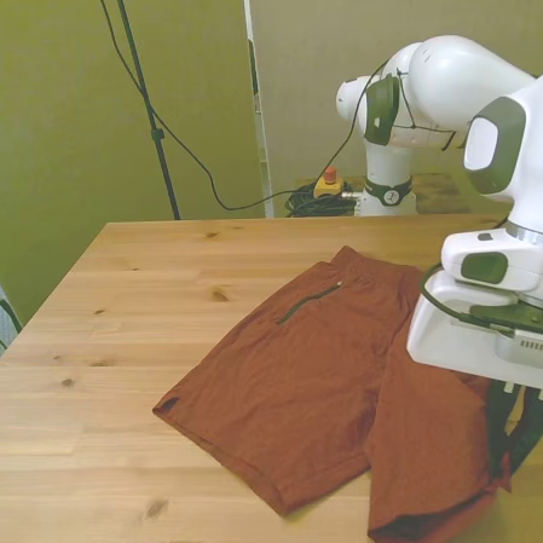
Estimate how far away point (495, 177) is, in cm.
38.1
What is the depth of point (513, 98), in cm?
39.2
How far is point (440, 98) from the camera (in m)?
0.587
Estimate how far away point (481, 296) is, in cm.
35.9
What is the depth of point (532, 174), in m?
0.340
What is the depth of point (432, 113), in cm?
60.8
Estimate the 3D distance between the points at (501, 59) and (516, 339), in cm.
36.2
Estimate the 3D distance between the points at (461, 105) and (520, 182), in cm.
25.3
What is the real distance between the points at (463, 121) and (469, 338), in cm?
32.1
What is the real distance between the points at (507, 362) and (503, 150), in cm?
16.4
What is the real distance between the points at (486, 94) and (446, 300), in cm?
31.1
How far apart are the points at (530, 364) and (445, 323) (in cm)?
7.1
